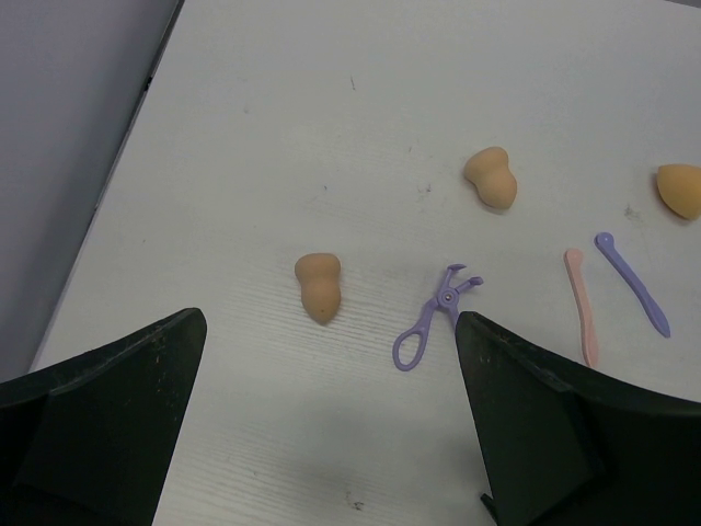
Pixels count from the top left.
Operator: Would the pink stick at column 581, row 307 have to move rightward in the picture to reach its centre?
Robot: no
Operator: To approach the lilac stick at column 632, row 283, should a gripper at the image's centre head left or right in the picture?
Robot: right
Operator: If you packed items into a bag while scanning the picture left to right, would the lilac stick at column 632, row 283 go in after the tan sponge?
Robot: yes
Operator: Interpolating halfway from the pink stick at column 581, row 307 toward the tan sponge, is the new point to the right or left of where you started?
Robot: left
